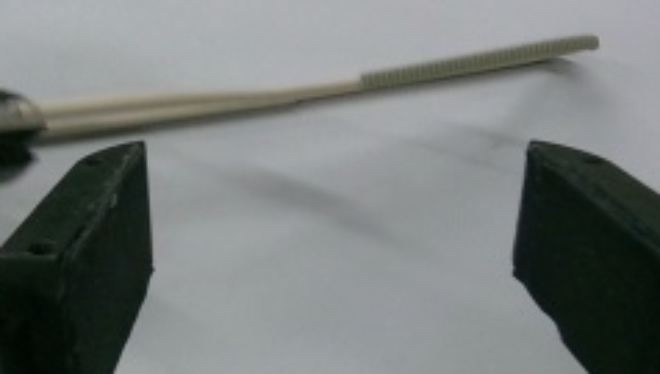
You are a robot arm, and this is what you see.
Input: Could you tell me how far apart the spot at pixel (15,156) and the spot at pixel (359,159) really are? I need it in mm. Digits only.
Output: 138
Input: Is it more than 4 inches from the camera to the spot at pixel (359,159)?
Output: Yes
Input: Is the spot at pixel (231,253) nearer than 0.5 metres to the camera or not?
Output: Yes
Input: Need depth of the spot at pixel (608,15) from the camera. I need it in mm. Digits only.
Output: 309
